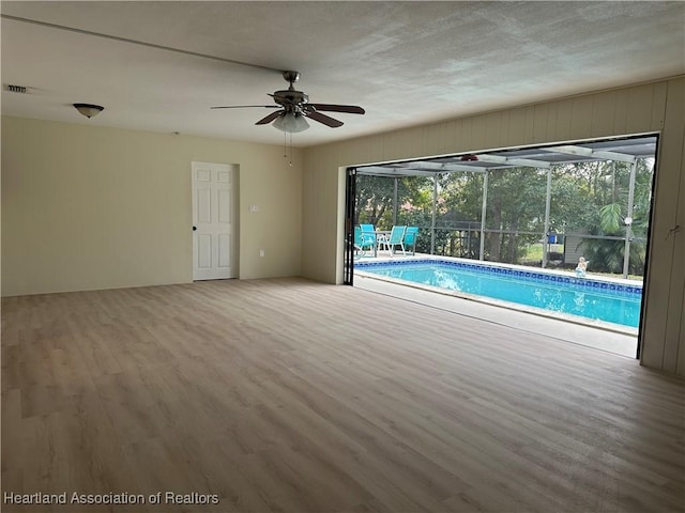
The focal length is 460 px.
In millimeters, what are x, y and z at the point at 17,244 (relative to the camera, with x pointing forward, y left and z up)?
(6230, 4395, 167)

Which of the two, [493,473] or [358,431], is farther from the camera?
[358,431]

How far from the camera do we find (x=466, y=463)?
7.69ft

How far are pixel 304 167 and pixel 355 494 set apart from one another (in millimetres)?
7072

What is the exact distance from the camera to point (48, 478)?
215 centimetres

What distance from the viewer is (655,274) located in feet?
12.8

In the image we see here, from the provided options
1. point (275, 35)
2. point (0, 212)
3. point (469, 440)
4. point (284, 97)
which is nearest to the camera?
point (469, 440)

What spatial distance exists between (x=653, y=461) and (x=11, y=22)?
14.9 feet

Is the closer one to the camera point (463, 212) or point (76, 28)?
point (76, 28)

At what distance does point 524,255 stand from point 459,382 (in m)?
8.57

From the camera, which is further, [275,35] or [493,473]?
[275,35]

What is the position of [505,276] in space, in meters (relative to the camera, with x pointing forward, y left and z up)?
(9.88, -3.50, -0.42)

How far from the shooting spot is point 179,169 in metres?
7.37

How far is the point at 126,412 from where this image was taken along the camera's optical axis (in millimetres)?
2861

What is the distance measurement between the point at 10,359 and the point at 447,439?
3531 millimetres

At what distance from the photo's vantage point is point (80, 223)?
6656 mm

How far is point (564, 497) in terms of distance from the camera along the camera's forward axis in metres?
2.08

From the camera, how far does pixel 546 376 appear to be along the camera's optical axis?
11.8 ft

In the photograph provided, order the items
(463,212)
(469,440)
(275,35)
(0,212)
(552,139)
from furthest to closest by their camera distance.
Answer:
1. (463,212)
2. (0,212)
3. (552,139)
4. (275,35)
5. (469,440)

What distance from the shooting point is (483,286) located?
898 centimetres

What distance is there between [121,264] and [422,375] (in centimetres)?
536

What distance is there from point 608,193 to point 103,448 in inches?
420

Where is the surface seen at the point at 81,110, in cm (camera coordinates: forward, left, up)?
(525, 297, 167)
